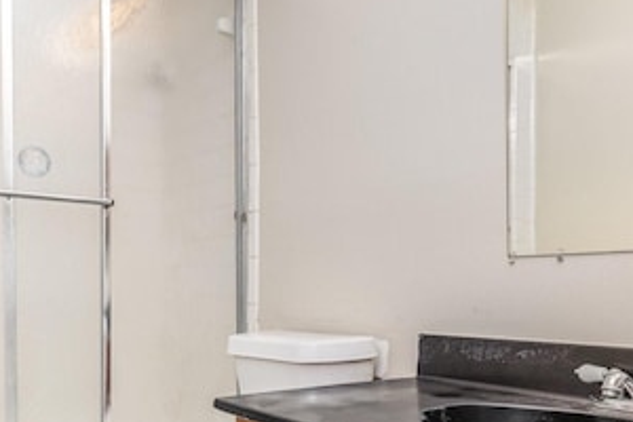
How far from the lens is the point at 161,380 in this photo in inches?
92.5

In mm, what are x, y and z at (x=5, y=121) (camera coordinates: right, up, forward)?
(-1009, 277, 2086)

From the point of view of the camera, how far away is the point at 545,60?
4.53ft

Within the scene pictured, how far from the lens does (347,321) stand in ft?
5.88

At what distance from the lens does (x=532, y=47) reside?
1.40 metres

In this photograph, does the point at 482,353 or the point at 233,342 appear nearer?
the point at 482,353

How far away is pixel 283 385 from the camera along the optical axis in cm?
161

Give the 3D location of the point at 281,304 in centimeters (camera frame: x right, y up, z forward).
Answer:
(-12, -33, 210)

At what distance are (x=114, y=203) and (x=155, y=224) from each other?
0.19 metres

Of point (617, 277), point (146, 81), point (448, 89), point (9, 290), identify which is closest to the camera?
point (617, 277)

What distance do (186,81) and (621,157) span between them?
5.61 feet

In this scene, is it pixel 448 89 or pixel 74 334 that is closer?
pixel 448 89

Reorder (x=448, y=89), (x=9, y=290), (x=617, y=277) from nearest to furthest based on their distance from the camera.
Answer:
(x=617, y=277) < (x=448, y=89) < (x=9, y=290)

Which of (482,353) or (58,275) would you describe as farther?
(58,275)

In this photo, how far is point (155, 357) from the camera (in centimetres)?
235

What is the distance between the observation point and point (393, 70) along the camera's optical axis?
1726mm

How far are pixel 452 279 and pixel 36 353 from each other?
4.73 feet

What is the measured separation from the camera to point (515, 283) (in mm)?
1354

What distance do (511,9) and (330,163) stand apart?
69cm

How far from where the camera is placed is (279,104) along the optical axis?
7.17 ft

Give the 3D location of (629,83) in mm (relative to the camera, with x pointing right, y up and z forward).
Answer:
(600, 236, 1244)

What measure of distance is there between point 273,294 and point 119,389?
663mm

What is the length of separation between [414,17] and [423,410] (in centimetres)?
104
